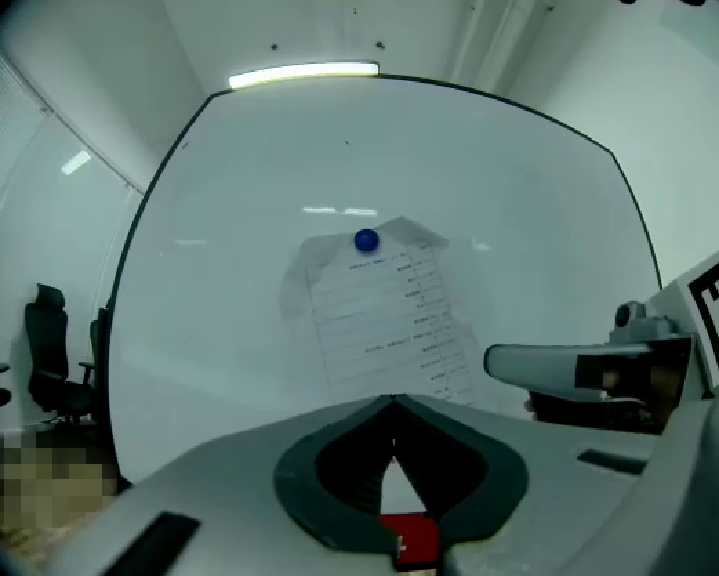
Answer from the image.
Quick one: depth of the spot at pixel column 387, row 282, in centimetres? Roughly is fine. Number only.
24
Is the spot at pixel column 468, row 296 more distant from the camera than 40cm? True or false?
False.
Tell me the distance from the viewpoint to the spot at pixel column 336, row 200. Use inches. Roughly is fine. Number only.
11
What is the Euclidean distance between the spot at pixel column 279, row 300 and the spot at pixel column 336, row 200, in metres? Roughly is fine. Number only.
0.15
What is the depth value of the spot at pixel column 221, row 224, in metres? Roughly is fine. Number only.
0.27
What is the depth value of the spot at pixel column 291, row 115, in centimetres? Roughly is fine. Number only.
33
